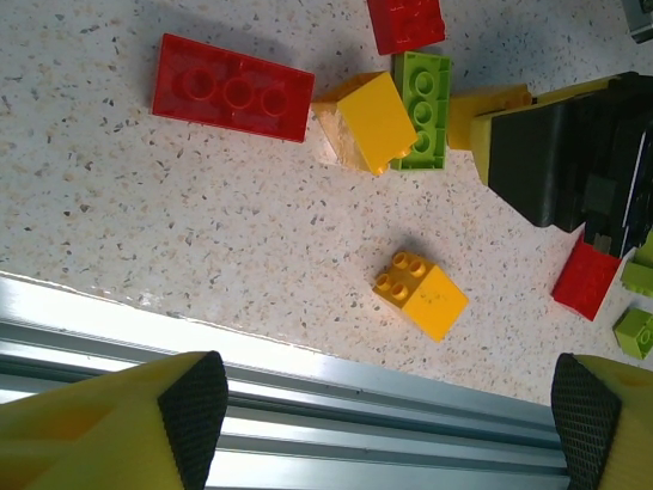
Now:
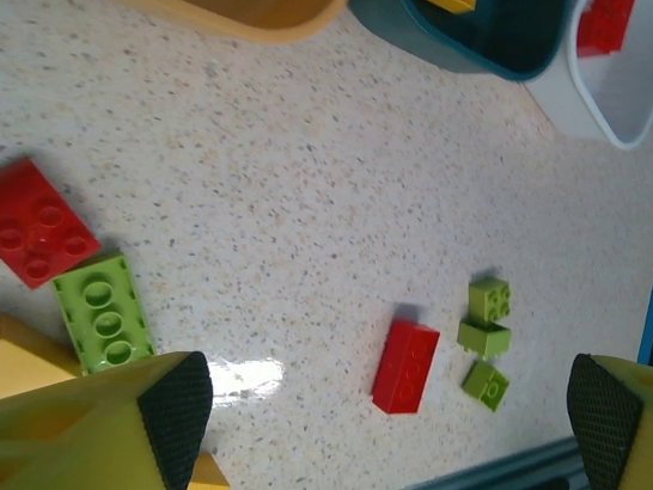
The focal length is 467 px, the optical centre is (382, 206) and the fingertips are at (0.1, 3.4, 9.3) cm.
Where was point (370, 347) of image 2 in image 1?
[562, 246]
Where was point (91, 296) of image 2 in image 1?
[418, 85]
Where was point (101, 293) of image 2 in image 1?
[424, 85]
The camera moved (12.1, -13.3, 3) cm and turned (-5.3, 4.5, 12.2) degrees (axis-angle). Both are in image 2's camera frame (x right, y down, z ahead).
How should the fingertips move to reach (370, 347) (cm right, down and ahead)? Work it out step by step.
Same point in image 1: (562, 246)
Lens distortion: small
Corrected for the turn = (562, 246) rotated by (5.3, -4.5, -12.2) degrees = (521, 168)
Disparity in y = 168 - 347 = -179 px
Pixels from centre = 168 - 206 = -38 px
Depth = (focal length * move down - pixels from centre * move ahead) / disparity = (467 * (-13.3) - (-38) * 3) / (-179) = (-6211.1 - (-114)) / (-179) = -6097.1 / (-179) = 34.1 cm
Right of the camera = (x - centre x) * depth / focal length = (370 - 382) * 34.1 / 467 = -0.9 cm
Down from the camera = (y - centre y) * depth / focal length = (347 - 206) * 34.1 / 467 = 10.3 cm
Offset = (right, down, depth) - fingertips = (-0.9, 10.3, 34.1) - (0.1, 3.4, 9.3) = (-1.0, 6.9, 24.8) cm
Between the fingers? no
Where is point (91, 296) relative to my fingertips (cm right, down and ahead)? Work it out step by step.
Same point in image 1: (418, 85)
Lens distortion: small
Corrected for the turn = (418, 85) rotated by (5.3, -4.5, -12.2) degrees = (350, 37)
Disparity in x = 350 - 91 = 259 px
Pixels from centre = 350 - 382 = -32 px
Depth = (focal length * move right - pixels from centre * move ahead) / disparity = (467 * 12.1 - (-32) * 3) / 259 = (5650.7 - (-96)) / 259 = 5746.7 / 259 = 22.2 cm
Right of the camera ≈ -14.0 cm
Down from the camera ≈ 4.3 cm
Offset = (right, down, depth) - fingertips = (-14.0, 4.3, 22.2) - (0.1, 3.4, 9.3) = (-14.1, 0.9, 12.9) cm
Between the fingers? no
